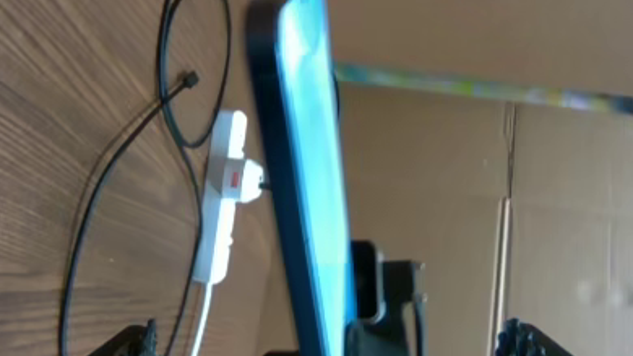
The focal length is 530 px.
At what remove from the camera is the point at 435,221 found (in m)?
1.048

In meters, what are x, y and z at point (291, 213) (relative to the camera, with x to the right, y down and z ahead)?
(-0.006, 0.008, 0.116)

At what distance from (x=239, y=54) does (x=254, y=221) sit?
0.982ft

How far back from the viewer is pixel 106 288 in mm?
425

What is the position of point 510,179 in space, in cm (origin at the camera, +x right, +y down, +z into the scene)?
(38.8, 0.3, 105.9)

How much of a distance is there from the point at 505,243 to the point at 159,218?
0.735 m

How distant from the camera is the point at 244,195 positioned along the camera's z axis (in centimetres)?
60.4

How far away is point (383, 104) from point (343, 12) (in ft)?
0.849

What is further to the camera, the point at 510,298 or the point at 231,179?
the point at 510,298

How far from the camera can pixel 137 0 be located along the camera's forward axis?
1.349 feet

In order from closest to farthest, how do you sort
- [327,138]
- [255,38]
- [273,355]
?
[255,38], [327,138], [273,355]

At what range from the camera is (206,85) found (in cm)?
57.9

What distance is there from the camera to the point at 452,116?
1110 mm

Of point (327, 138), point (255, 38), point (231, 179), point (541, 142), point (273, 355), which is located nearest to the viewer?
point (255, 38)

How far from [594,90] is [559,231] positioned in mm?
286

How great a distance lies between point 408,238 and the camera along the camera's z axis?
104.5cm

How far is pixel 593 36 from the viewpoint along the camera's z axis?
87.9cm

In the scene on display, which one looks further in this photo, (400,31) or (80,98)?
(400,31)

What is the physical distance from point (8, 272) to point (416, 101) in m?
0.934

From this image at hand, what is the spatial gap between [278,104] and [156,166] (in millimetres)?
407

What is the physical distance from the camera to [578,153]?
1.061 metres

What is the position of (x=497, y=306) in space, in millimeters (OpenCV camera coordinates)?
(338, 239, 990)

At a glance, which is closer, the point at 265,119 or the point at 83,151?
the point at 265,119
